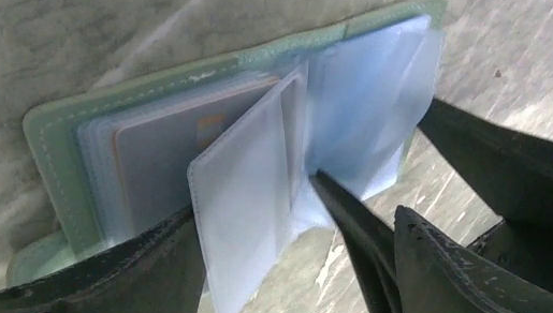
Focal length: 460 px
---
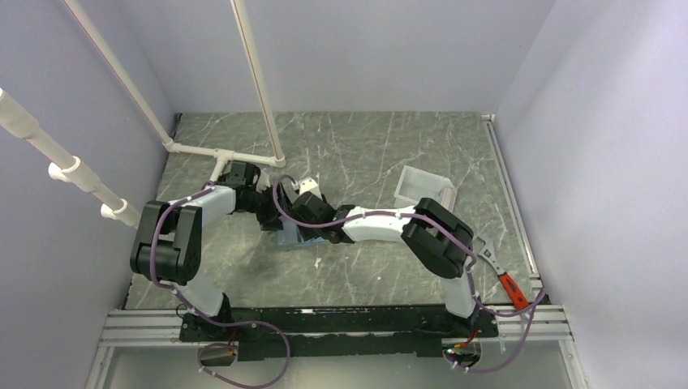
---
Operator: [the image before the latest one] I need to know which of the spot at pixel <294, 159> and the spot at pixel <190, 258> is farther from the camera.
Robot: The spot at pixel <294, 159>
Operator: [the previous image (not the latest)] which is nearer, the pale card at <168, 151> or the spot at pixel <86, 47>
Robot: The spot at pixel <86, 47>
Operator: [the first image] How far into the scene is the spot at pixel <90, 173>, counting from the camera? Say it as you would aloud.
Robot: One hundred thirty-three millimetres
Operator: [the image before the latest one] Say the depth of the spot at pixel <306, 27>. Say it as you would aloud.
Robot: One hundred fifty-four millimetres
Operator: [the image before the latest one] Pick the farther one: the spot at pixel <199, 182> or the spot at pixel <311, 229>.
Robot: The spot at pixel <311, 229>
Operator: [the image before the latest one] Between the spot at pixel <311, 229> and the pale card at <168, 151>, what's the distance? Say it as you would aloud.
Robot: One hundred fifteen millimetres
